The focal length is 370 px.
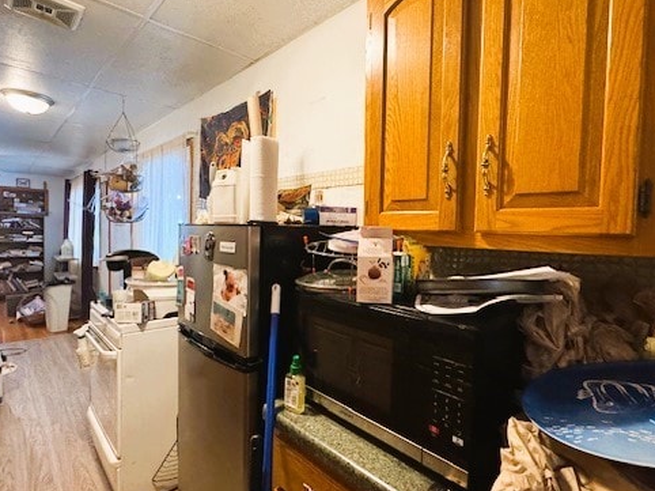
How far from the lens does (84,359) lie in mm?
2267

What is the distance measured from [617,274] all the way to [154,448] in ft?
7.15

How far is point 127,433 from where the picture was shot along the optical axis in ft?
6.15

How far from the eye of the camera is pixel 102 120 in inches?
135

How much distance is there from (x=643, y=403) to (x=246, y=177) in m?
1.20

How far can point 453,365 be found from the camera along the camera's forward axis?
728 mm

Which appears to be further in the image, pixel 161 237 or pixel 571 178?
pixel 161 237

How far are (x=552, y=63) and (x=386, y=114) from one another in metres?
0.44

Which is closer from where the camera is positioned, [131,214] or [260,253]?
[260,253]

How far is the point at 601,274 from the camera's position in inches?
38.2

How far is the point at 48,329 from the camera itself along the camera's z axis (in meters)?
5.11

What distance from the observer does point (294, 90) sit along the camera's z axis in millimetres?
1919

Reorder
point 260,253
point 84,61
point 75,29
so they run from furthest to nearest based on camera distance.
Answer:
point 84,61 > point 75,29 > point 260,253

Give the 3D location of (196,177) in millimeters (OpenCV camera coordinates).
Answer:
(-977, -509, 2788)

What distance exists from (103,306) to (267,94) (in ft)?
5.32

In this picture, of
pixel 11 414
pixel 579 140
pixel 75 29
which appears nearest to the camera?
pixel 579 140

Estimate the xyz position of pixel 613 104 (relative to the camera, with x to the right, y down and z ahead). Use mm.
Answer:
(532, -263, 678)

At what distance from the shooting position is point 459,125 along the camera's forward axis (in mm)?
913

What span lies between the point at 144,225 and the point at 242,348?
3.03 meters

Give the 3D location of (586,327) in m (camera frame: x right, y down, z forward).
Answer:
(0.55, 0.17, 0.78)

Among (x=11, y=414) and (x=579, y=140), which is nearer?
(x=579, y=140)

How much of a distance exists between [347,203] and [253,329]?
719 mm

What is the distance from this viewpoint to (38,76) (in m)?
2.45
